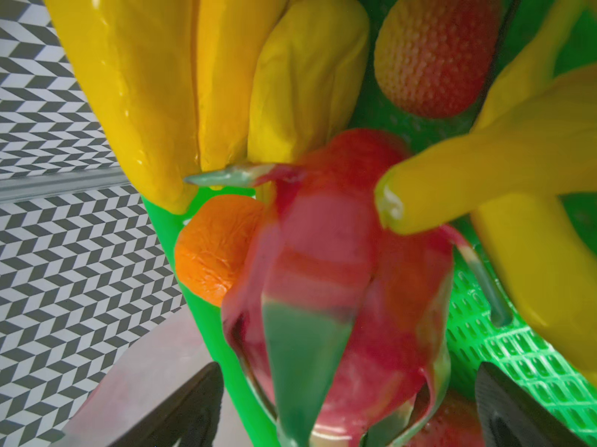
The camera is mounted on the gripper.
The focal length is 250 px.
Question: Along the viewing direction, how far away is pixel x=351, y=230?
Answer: 7.1 cm

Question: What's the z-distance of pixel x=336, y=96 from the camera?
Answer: 11.0 cm

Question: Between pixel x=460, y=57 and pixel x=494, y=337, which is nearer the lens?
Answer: Pixel x=460, y=57

